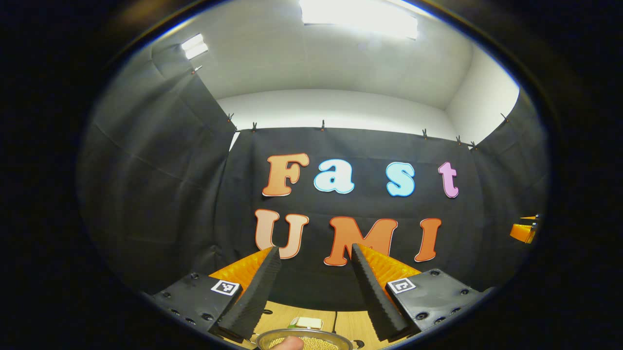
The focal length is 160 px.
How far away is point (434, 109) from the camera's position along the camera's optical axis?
4.870 ft

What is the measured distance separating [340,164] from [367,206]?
278 mm

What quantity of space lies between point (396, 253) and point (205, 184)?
3.501 ft

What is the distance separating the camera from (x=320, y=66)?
1.332 m

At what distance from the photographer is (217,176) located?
81.7cm

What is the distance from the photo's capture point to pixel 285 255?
2.162ft

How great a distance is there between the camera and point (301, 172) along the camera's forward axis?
81.5cm

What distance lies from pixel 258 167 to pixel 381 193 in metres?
0.694

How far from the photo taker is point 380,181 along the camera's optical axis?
731mm

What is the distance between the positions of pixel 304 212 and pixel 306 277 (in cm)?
37.8

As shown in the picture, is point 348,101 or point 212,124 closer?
point 212,124

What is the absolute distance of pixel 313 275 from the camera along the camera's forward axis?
23.80 inches

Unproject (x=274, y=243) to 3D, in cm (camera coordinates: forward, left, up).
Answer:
(69.3, 18.7, -38.6)

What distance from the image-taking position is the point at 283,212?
748mm

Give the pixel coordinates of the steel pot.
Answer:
(311, 334)

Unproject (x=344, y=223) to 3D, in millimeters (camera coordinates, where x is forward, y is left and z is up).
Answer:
(665, -150, -248)

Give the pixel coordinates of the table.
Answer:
(350,326)

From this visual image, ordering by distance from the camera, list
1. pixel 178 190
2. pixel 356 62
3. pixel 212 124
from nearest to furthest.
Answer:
pixel 178 190 → pixel 212 124 → pixel 356 62

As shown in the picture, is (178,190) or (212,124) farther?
(212,124)
